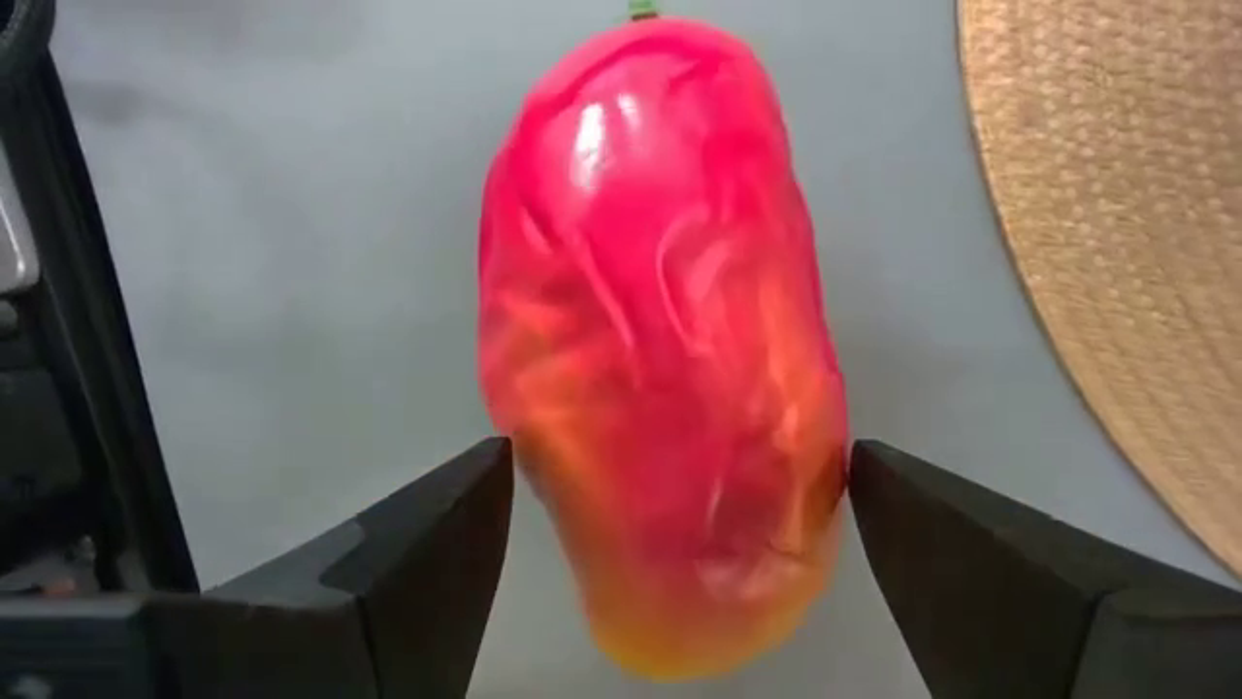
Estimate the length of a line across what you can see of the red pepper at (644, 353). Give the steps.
Actual size ≈ 5.9 cm
Opposite edges: (482, 387), (826, 316)
Apparent size = √((826 − 482)² + (387 − 316)²) = 351 px
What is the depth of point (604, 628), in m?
0.11
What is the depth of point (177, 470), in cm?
15.4
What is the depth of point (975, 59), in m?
0.13
